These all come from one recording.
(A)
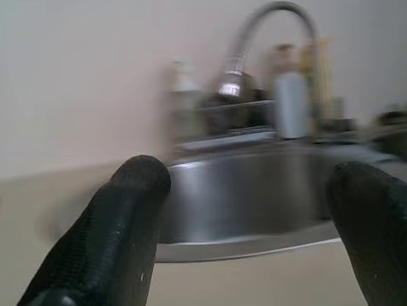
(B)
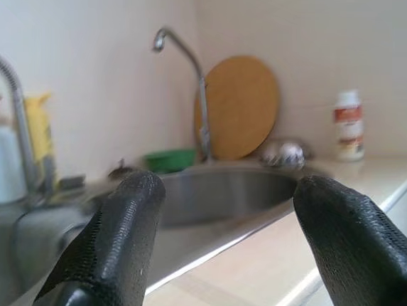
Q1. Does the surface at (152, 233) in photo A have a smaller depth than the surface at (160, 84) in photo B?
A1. Yes

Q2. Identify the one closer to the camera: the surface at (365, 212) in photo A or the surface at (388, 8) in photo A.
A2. The surface at (365, 212) in photo A

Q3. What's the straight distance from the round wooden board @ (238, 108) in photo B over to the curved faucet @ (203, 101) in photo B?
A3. 10.4 cm

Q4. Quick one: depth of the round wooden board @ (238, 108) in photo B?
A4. 78.4 cm

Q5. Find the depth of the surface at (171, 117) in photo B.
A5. 84.2 cm

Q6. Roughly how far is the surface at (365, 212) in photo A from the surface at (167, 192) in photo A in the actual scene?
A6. 5.6 cm

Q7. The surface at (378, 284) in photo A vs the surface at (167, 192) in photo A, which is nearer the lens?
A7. The surface at (378, 284) in photo A

